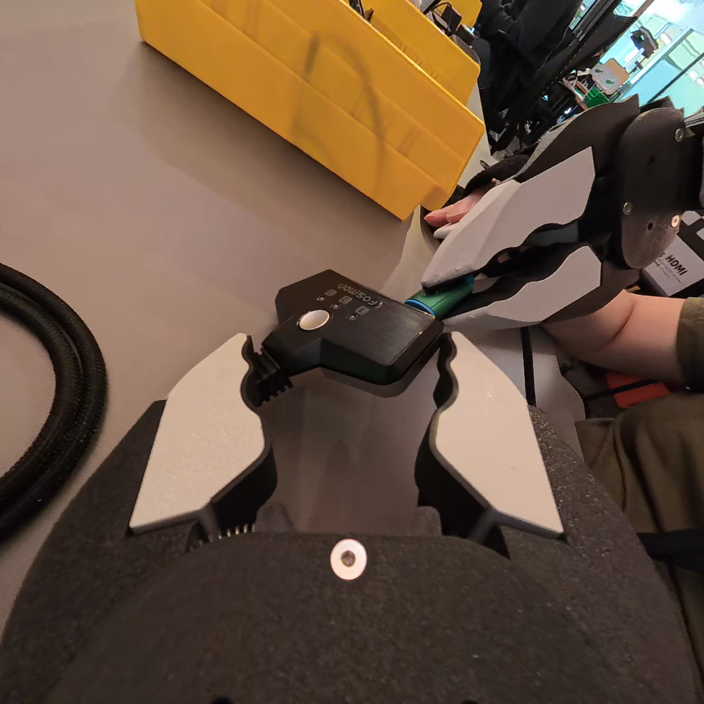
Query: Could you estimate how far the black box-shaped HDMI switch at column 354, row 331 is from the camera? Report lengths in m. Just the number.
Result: 0.115
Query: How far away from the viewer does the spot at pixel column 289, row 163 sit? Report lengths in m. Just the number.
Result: 0.261
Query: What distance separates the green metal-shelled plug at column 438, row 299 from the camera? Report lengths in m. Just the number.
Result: 0.130
